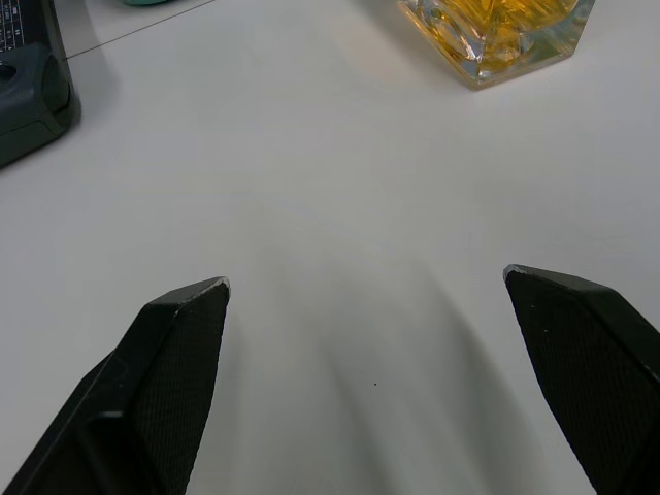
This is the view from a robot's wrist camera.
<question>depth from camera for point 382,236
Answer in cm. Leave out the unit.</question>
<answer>15.3</answer>
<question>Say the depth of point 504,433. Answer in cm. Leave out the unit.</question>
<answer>11.2</answer>
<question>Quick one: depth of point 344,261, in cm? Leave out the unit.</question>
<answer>14.9</answer>
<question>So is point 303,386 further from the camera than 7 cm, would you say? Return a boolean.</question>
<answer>true</answer>
